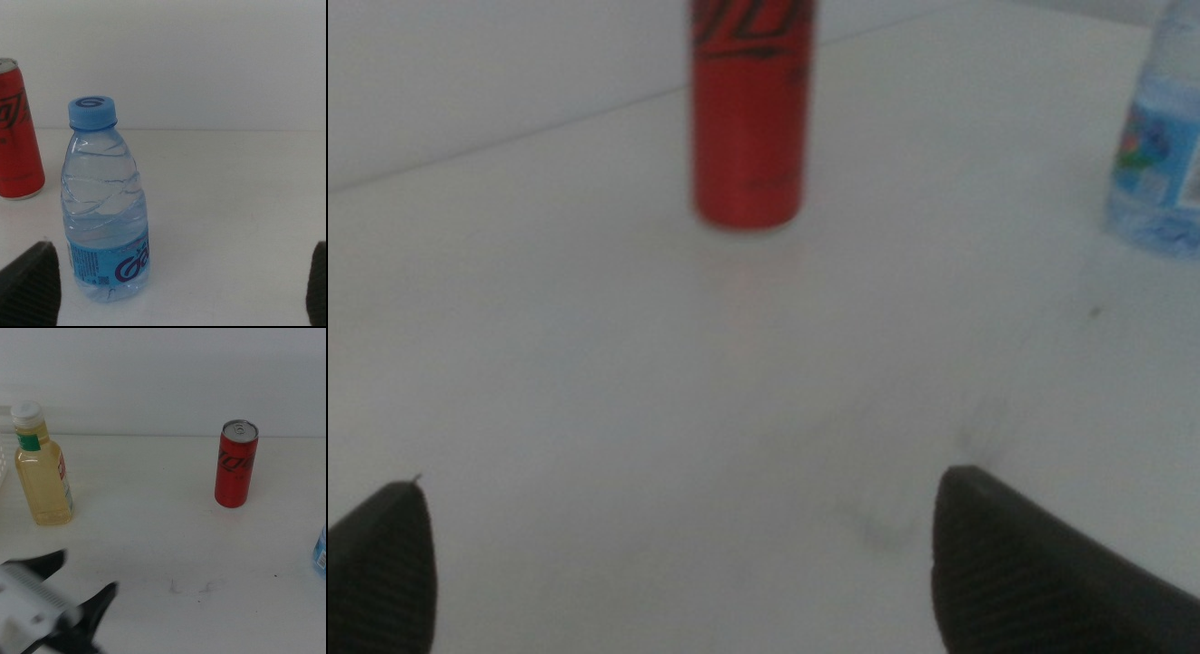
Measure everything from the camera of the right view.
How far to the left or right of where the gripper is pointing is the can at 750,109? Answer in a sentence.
In the left-right direction, the can at 750,109 is displaced from the claw by 0.04 metres to the right.
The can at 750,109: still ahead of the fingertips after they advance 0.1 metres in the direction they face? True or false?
true
